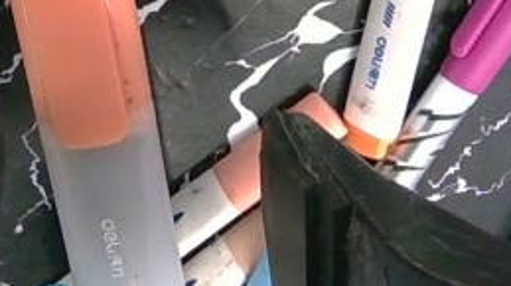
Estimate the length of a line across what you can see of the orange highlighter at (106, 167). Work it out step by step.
Actual size ≈ 2.3 cm
Opposite edges: (51, 178), (161, 157)
Size in the image = sqrt((161 - 51)^2 + (178 - 157)^2) = 112 px
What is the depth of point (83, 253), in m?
0.16
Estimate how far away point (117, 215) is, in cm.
15.8
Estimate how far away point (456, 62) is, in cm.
17.0
